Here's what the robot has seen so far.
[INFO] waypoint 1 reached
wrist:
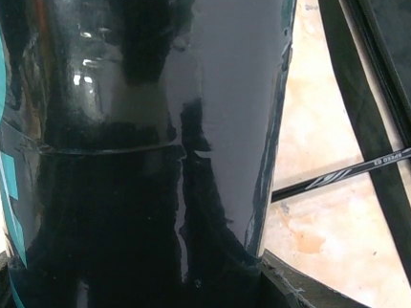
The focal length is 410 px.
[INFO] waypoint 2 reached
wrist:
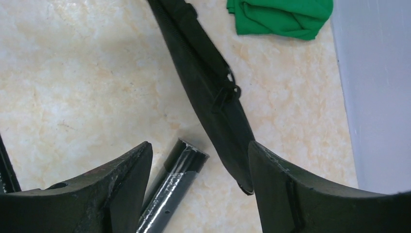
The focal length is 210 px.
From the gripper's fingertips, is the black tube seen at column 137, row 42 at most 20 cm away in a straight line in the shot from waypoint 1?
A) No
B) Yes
B

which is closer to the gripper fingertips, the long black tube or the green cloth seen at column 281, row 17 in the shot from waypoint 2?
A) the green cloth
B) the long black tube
B

